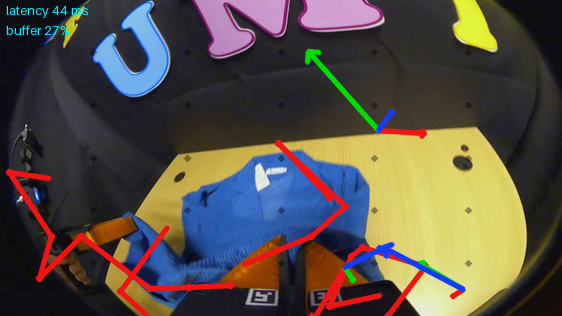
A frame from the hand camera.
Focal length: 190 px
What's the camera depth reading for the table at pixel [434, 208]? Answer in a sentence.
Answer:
Along the camera's viewing axis, the table at pixel [434, 208] is 261 mm out.
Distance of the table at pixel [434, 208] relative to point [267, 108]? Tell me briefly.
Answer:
Straight-line distance, point [267, 108] to the table at pixel [434, 208]: 463 mm.
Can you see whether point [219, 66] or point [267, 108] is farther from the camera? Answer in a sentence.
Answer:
Of point [219, 66] and point [267, 108], the one sitting further away is point [267, 108].
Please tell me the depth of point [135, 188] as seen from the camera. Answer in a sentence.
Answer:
In this image, the depth of point [135, 188] is roughly 768 mm.
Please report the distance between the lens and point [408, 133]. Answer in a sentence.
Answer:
In this image, the depth of point [408, 133] is roughly 439 mm.
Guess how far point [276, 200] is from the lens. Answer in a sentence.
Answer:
From where the picture was taken, point [276, 200] is about 409 mm away.
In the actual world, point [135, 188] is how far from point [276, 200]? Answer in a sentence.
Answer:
Point [276, 200] lies at a distance from point [135, 188] of about 835 mm.
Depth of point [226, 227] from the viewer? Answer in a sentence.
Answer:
The camera depth at point [226, 227] is 374 mm.
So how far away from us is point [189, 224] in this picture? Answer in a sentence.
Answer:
The z-distance from the camera to point [189, 224] is 393 mm.
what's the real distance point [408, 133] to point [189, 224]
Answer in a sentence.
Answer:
The distance from point [408, 133] to point [189, 224] is 637 mm.
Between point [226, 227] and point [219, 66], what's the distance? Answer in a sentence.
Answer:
A string stretched from point [226, 227] to point [219, 66] would measure 409 mm.
